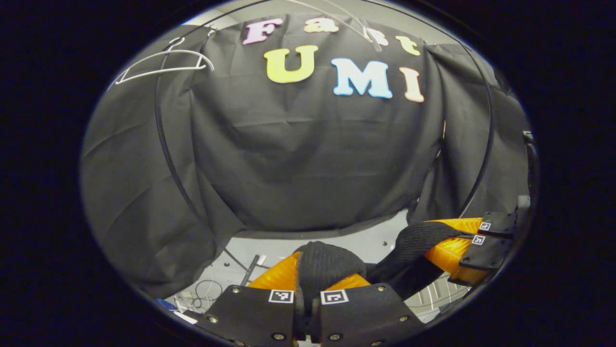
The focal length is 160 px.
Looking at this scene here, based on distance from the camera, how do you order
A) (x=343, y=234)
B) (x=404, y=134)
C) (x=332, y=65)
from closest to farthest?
(x=332, y=65) < (x=404, y=134) < (x=343, y=234)

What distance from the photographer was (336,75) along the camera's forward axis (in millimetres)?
625

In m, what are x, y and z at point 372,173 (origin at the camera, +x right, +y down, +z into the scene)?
(0.384, -0.017, 0.845)

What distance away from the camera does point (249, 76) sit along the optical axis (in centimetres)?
63.0

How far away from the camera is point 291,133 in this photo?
30.29 inches

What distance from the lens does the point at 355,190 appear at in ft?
2.991

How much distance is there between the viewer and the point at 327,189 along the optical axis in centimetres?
92.1

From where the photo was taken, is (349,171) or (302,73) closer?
(302,73)

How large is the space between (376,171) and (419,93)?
0.625m

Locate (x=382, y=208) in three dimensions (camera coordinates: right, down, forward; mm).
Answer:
(567, 278, 1033)

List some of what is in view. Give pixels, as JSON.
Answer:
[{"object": "black garment", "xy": [414, 243]}]

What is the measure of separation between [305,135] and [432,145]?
0.772m

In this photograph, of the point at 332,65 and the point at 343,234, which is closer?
the point at 332,65

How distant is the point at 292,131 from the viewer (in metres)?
0.766

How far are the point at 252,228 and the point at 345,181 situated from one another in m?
0.862

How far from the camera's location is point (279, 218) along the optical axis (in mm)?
1071

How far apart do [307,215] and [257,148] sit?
602mm

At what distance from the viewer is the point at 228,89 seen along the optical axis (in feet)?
2.127
